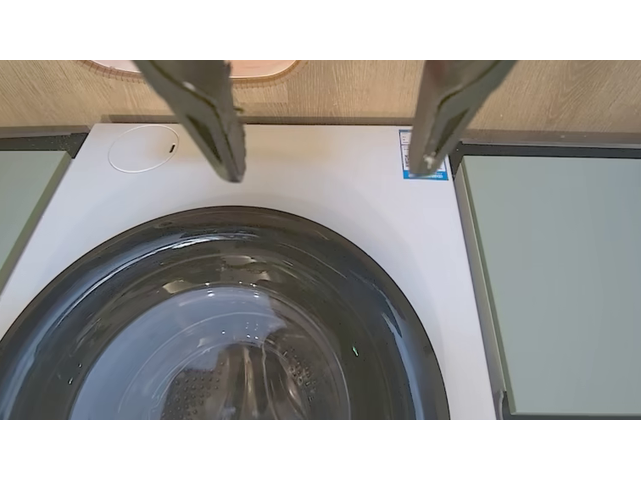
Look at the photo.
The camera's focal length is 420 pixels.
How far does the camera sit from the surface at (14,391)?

0.424 m

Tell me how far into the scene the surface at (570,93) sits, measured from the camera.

0.658 m

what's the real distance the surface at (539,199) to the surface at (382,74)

0.299 m

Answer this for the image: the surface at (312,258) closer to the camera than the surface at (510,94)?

yes

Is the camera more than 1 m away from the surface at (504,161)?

no

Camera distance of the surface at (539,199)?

0.605 m

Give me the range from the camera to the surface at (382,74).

0.634 m

